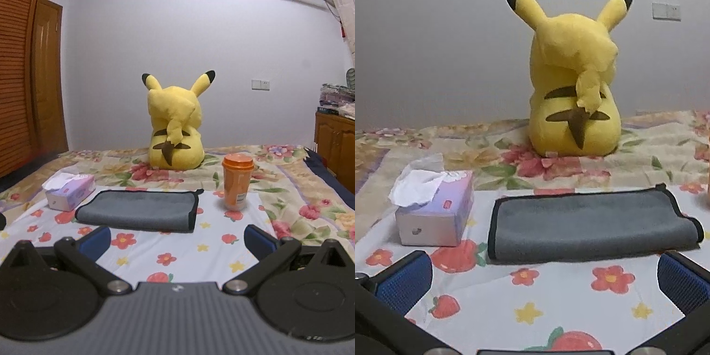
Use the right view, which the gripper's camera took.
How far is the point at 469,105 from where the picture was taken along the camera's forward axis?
6.002 ft

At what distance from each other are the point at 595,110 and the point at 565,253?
445mm

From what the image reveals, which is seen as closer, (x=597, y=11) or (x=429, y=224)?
(x=429, y=224)

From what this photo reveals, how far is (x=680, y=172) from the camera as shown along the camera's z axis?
2.455ft

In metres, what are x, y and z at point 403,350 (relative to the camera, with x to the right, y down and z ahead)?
(-0.027, 0.035, 0.062)

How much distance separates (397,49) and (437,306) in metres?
1.671

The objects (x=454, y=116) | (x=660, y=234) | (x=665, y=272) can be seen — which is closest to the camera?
(x=665, y=272)

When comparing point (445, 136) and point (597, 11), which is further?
point (597, 11)

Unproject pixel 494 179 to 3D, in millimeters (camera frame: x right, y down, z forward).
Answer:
(-82, 4, 758)

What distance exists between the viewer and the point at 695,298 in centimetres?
10.2

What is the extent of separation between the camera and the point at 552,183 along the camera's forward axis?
729mm

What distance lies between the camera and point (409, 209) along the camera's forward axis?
1.541 ft

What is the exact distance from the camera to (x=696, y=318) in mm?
71

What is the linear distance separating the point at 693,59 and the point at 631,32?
1.317 feet

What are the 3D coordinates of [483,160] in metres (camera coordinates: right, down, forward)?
(-0.125, -0.043, 0.884)

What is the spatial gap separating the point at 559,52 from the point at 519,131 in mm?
325

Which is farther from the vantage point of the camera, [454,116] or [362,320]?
[454,116]

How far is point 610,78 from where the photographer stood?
0.901 meters

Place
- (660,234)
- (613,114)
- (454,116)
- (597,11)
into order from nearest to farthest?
(660,234) → (613,114) → (597,11) → (454,116)

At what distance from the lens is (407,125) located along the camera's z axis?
73.16 inches

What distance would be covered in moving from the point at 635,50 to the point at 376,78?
1.423 m

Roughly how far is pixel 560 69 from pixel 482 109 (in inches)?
43.09

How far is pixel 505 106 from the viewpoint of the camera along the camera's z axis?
1841 millimetres
